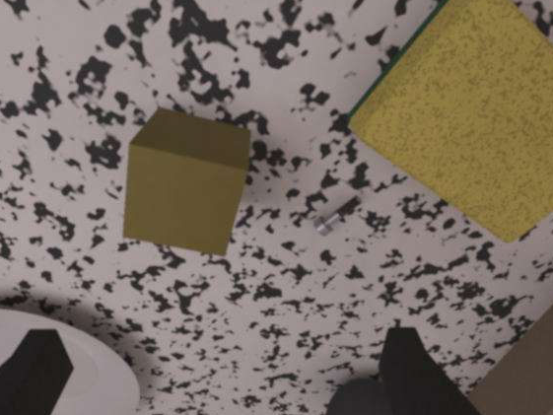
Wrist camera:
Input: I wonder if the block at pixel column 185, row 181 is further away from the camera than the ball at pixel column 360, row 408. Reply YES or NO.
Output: NO
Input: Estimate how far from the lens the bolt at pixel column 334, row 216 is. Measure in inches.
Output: roughly 8.0 inches
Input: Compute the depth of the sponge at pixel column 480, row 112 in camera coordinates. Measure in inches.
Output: roughly 6.0 inches
